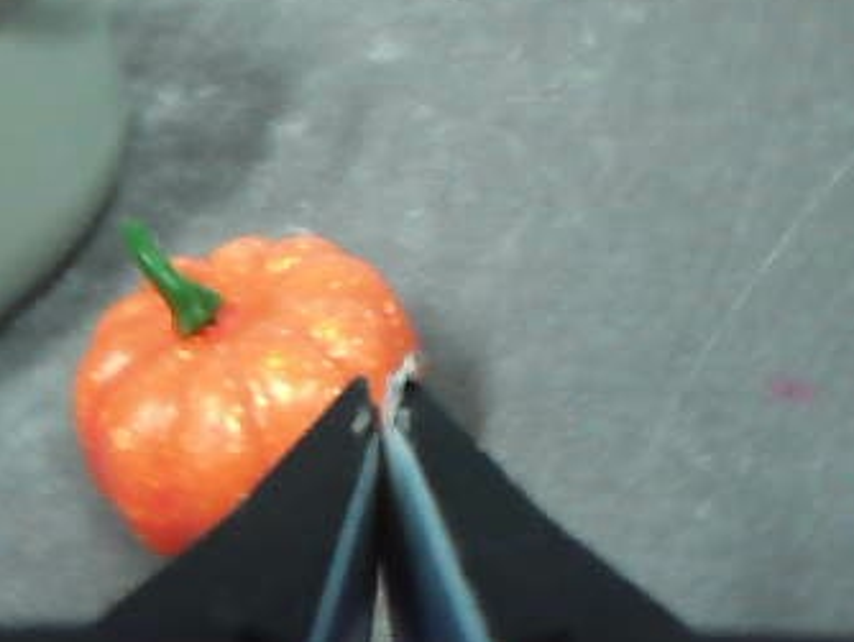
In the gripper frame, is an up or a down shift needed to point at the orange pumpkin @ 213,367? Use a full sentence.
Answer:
In gripper coordinates, the vertical direction toward the orange pumpkin @ 213,367 is down.
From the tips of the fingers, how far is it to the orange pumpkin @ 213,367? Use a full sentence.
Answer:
The gap from the gripper tips to the orange pumpkin @ 213,367 is around 127mm.
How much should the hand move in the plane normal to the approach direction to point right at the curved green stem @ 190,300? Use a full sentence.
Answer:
Aligning the claw with the curved green stem @ 190,300 in the tool frame takes 44mm to the left and 48mm down.
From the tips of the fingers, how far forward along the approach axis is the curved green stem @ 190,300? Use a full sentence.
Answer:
In the pointing direction, the distance still to close between the jaws and the curved green stem @ 190,300 is 120mm.
